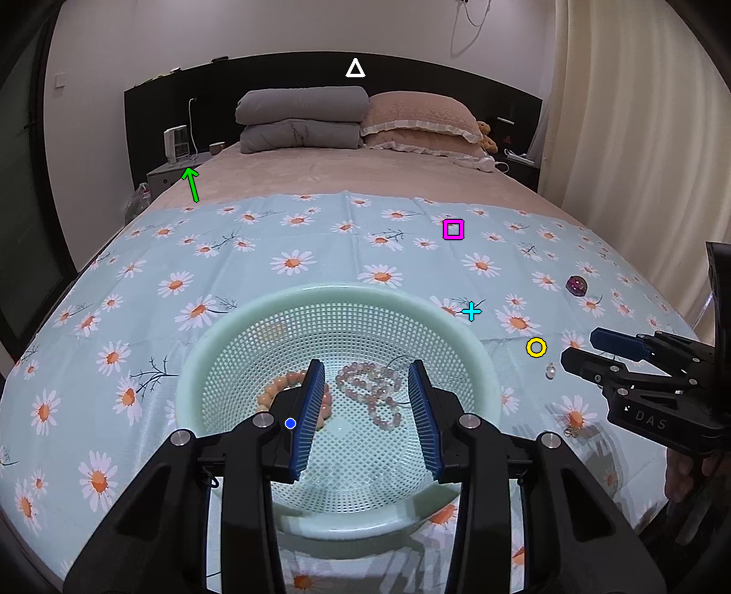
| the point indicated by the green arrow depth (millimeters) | 1165 |
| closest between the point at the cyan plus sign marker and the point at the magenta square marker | point at the cyan plus sign marker |
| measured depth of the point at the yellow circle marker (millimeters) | 296 |
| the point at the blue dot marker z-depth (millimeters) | 80 |
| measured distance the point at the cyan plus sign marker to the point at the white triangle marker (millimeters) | 1664 |
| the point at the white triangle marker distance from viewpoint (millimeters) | 1252 |
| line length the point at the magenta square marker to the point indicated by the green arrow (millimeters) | 1390 |
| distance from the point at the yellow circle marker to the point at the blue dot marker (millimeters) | 319 |
